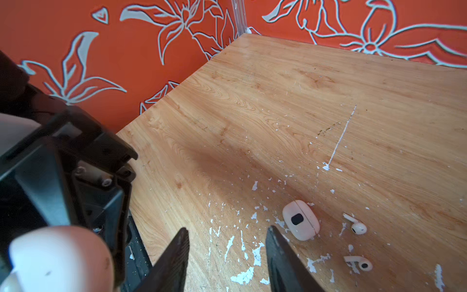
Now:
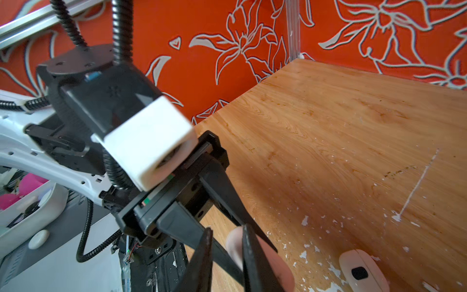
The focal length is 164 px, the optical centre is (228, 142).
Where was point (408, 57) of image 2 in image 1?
[334, 27]
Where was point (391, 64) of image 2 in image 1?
[322, 35]
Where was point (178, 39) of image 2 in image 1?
[103, 10]
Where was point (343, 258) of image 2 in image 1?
[285, 210]
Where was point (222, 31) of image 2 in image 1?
[159, 2]
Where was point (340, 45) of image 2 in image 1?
[280, 17]
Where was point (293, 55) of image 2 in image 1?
[240, 29]
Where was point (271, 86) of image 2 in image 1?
[220, 63]
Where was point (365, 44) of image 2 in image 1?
[301, 16]
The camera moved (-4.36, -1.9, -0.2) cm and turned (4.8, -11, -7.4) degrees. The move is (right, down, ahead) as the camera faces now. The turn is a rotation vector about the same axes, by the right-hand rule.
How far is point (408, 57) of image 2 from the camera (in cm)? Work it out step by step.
Match in image 1: (334, 27)
Lens distortion: small, but non-square pixels can throw off triangulation
Depth ≈ 46.2 cm
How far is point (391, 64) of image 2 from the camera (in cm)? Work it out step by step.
Match in image 1: (322, 35)
Lens distortion: small, but non-square pixels can throw off triangulation
Depth ≈ 50.3 cm
